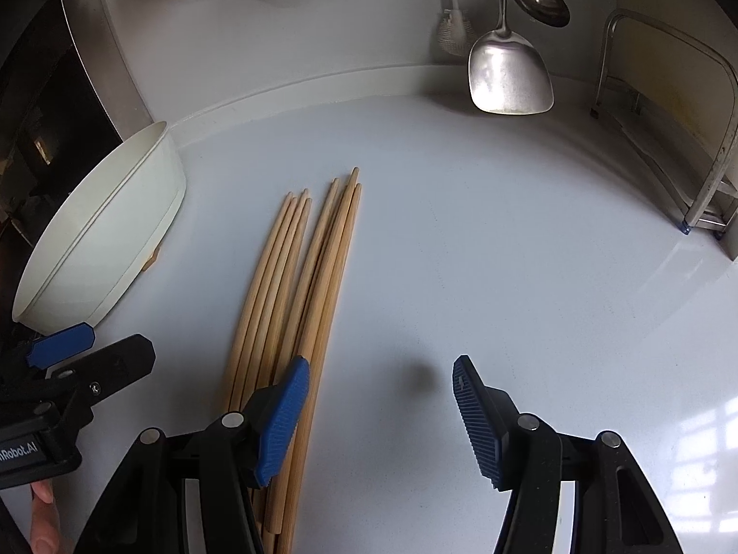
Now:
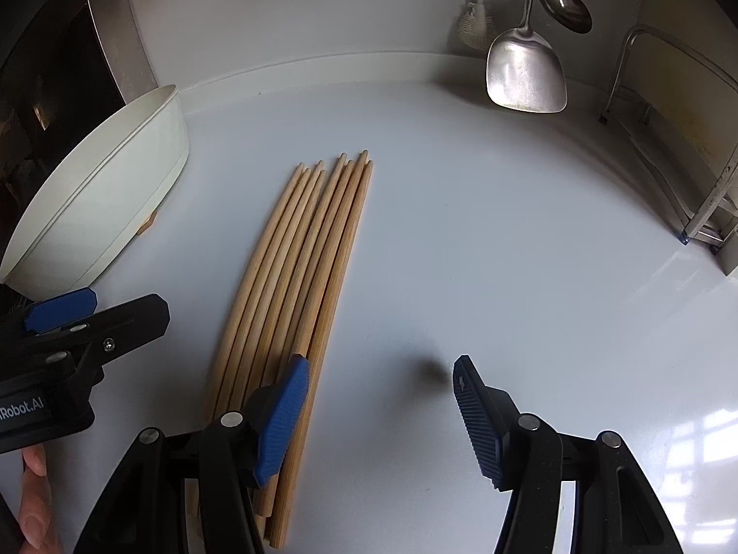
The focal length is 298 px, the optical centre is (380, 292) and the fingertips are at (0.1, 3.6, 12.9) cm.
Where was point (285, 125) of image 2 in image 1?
[277, 151]
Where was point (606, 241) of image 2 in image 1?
[602, 240]
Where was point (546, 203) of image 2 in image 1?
[538, 208]
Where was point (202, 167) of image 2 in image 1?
[202, 198]
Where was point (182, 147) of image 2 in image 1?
[179, 182]
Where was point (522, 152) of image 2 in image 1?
[511, 157]
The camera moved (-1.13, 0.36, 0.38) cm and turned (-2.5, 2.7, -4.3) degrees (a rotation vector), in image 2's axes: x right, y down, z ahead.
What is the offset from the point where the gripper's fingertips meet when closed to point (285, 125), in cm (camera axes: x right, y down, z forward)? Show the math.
Same point in image 1: (277, 151)
Lens distortion: too large to triangulate
Estimated depth ~ 25.1 cm
Right of the camera ~ -9.4 cm
Down from the camera ~ -16.5 cm
From the fingertips = (right, down, depth) - fingertips = (-9.4, -16.5, 25.1) - (0.1, 3.6, 12.9) = (-9.5, -20.1, 12.2) cm
Between the fingers? no
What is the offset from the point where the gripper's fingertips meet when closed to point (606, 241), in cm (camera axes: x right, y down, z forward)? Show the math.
Same point in image 1: (602, 240)
Lens distortion: too large to triangulate
Estimated depth ~ 16.0 cm
Right of the camera ~ 15.7 cm
Down from the camera ~ -3.5 cm
From the fingertips = (right, down, depth) - fingertips = (15.7, -3.5, 16.0) - (0.1, 3.6, 12.9) = (15.6, -7.1, 3.1) cm
Between the fingers? no
